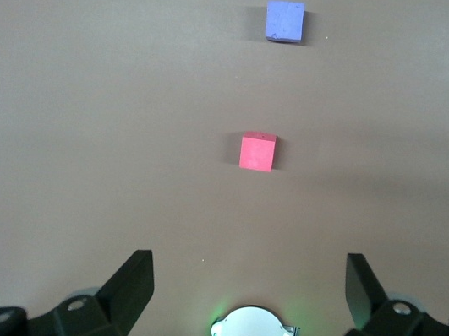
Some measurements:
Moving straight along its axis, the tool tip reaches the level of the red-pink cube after 17.3 in.
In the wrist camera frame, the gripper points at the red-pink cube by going up.
